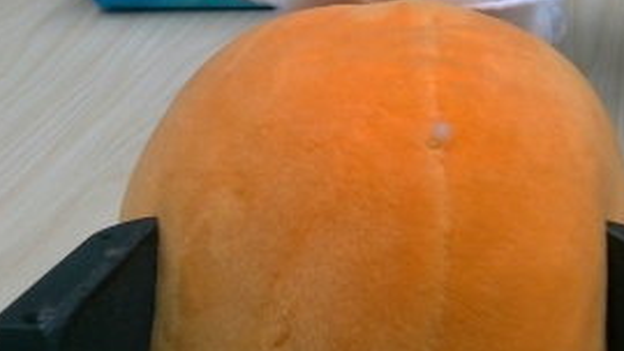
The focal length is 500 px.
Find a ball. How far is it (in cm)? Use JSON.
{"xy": [389, 245], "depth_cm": 7.0}
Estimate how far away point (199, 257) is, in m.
0.078
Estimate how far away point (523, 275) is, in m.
0.069
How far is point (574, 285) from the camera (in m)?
0.072
